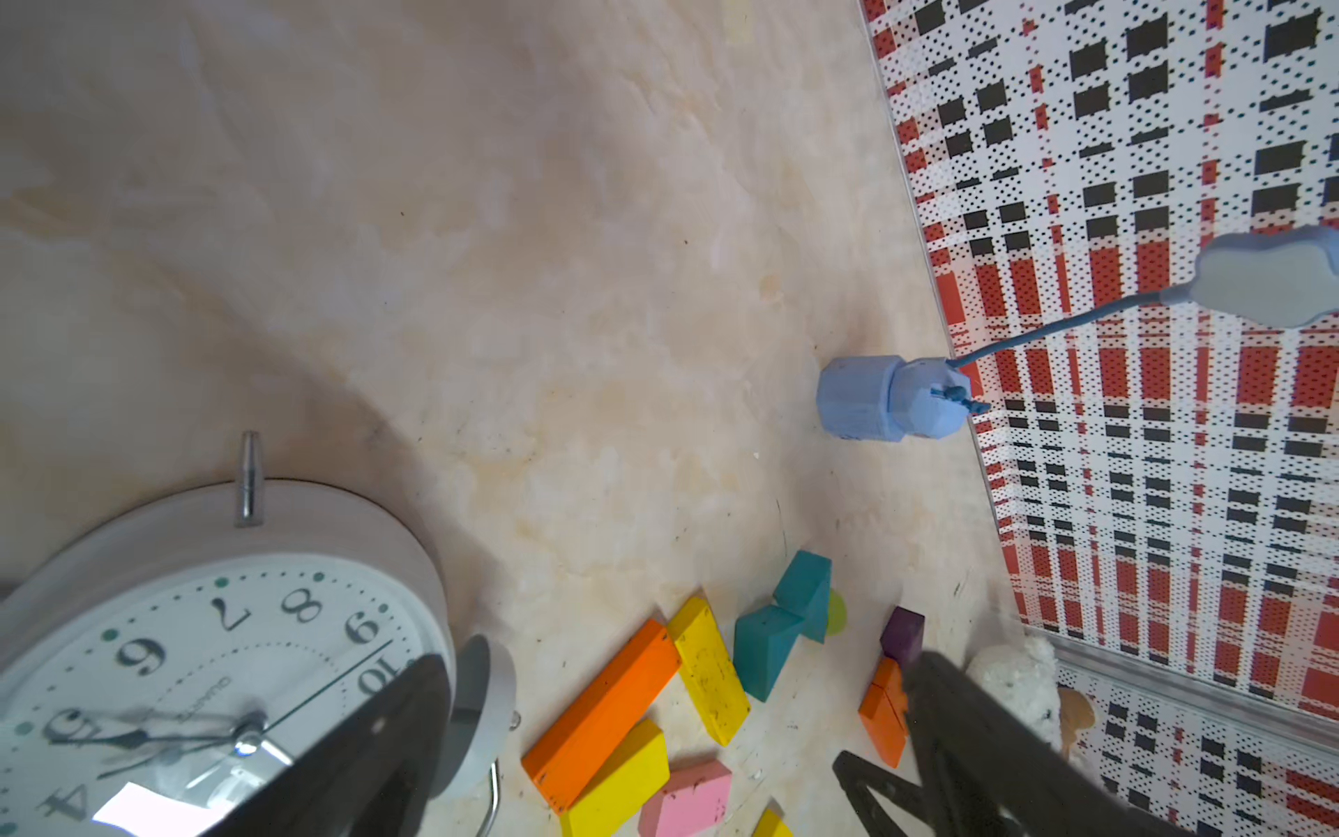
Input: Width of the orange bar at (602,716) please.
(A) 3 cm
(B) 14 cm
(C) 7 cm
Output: (A)
